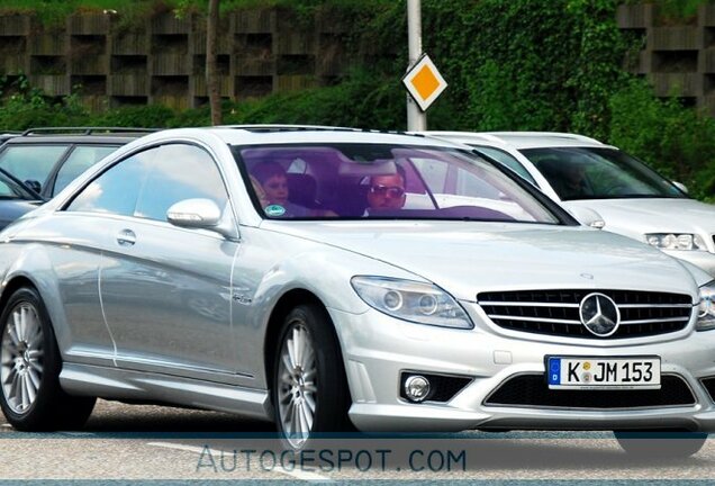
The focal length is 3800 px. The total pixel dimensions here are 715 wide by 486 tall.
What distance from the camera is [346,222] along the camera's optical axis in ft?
57.7

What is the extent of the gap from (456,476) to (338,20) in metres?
58.6

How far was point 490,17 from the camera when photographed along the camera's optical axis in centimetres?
6675

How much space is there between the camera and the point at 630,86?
59.4 m

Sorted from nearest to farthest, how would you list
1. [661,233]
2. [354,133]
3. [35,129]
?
[354,133] < [661,233] < [35,129]

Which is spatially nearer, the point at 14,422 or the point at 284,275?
the point at 284,275

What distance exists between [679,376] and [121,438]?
3.80 m

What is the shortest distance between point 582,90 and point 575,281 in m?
46.6

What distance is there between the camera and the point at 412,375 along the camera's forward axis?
15.8 metres

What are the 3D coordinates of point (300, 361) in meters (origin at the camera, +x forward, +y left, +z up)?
(16.38, 0.24, -0.51)

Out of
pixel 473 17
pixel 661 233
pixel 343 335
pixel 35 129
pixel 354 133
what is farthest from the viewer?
pixel 473 17

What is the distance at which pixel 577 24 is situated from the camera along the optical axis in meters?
62.8

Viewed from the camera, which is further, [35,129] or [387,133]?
[35,129]

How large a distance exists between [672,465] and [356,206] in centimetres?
205

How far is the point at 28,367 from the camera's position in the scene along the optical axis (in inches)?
791

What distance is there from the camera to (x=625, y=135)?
173 ft

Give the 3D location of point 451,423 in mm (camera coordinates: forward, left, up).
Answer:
(15824, -391, -752)

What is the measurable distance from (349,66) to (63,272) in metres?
52.6

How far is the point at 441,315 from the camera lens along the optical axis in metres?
15.8

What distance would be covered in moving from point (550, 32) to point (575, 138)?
28892 mm

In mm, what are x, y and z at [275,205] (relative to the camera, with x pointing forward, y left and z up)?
(17913, 384, 178)

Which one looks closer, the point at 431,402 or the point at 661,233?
the point at 431,402

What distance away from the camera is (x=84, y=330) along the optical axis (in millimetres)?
19612
